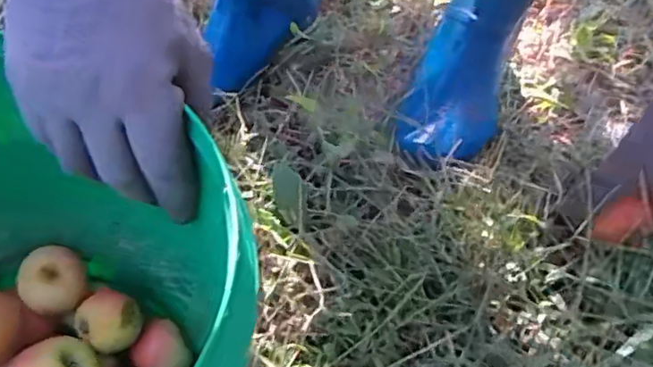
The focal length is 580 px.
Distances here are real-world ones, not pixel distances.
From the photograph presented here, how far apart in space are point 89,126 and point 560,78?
56.0cm

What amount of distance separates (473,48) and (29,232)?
43.1 centimetres

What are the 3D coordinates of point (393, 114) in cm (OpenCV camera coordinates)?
(6.5, -6.8, 62.6)

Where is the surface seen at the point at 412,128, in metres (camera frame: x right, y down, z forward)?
(0.082, -0.052, 0.602)

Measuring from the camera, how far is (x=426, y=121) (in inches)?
23.46

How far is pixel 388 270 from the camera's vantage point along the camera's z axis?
484mm

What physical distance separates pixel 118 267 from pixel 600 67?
560mm

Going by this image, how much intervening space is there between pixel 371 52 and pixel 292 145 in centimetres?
16.5

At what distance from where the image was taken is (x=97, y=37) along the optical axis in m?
0.257

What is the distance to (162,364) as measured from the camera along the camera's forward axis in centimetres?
41.6

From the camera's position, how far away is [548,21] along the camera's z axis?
73.2 centimetres

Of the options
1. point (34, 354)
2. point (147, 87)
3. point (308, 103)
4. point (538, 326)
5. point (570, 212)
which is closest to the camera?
point (147, 87)

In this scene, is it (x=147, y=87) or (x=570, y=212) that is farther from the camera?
(x=570, y=212)

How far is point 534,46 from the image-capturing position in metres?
0.716

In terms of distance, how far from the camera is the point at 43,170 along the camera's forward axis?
362 mm

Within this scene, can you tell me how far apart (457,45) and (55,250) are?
1.371ft

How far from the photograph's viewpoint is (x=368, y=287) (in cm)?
48.2

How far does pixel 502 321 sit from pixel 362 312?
114mm

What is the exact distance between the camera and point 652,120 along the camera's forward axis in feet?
1.556

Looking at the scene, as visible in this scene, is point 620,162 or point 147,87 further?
point 620,162

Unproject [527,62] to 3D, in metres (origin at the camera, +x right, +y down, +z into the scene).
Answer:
(0.221, -0.133, 0.705)

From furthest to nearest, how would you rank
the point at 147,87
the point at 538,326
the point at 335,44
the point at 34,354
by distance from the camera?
the point at 335,44 > the point at 538,326 > the point at 34,354 > the point at 147,87

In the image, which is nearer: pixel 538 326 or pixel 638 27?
pixel 538 326
